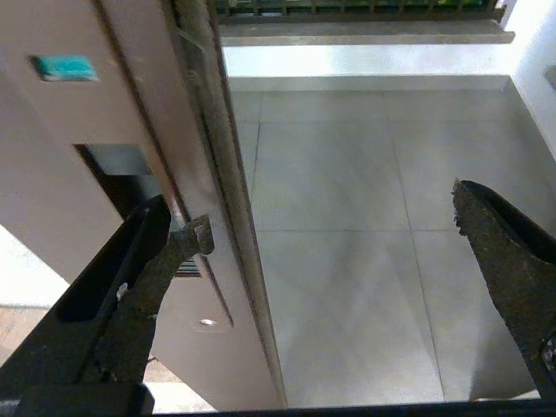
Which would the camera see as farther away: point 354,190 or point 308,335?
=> Point 354,190
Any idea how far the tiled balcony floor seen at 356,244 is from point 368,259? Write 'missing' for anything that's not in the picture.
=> ~0.07 m
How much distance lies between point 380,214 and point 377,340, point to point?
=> ~0.45 m
